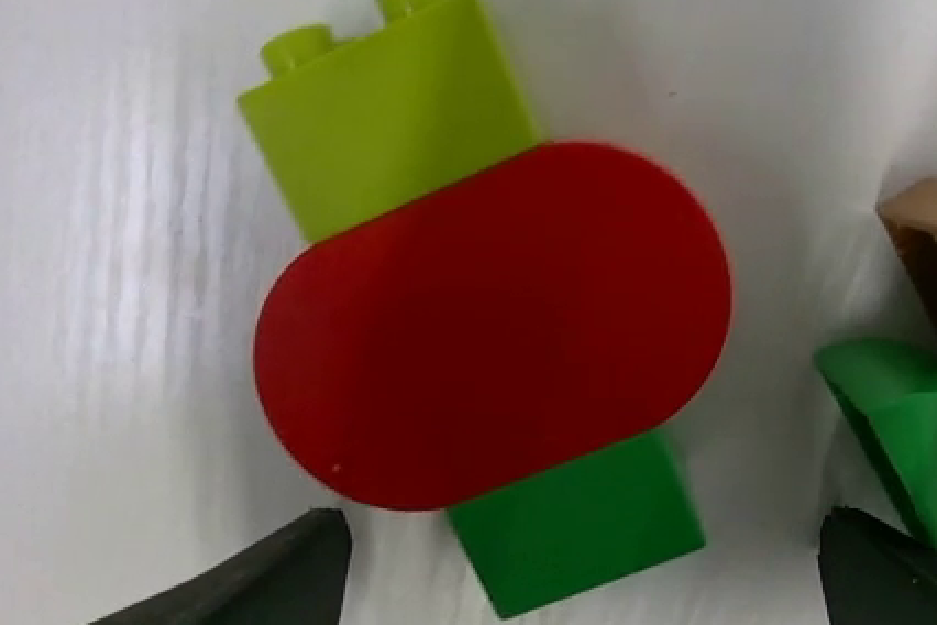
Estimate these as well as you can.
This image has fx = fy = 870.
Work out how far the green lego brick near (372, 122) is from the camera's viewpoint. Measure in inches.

about 4.1 inches

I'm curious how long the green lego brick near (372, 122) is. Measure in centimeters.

about 3.1 centimeters

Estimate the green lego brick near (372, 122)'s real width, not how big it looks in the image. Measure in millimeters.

about 19 millimeters

